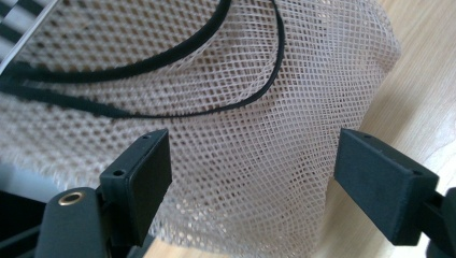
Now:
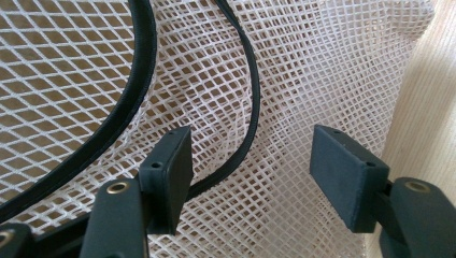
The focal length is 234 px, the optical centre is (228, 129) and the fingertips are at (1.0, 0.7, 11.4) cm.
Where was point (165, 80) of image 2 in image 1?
[215, 42]
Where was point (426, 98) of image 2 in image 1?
[388, 118]
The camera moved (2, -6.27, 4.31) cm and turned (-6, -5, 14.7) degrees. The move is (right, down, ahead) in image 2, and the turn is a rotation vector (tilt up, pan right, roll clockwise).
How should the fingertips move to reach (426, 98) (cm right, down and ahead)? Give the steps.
Same point in image 1: (388, 118)
Lens distortion: small
With the camera's turn undone = (388, 118) rotated by (6, 5, -14.7) degrees = (411, 45)
Parallax in y = 45 - 98 = -53 px
Pixels from centre = 45 - 129 = -84 px
Depth = (focal length * move down - pixels from centre * move ahead) / parallax = (234 * (-6.27) - (-84) * 4.31) / (-53) = (-1467.18 - (-362.04)) / (-53) = -1105.14 / (-53) = 20.9 cm
Right of the camera ~ 17.9 cm
Down from the camera ~ -2.8 cm
From the fingertips = (right, down, depth) - fingertips = (17.9, -2.8, 20.9) - (1.0, 0.7, 11.4) = (16.9, -3.5, 9.5) cm
If I closed now, would that point be between the fingertips? no
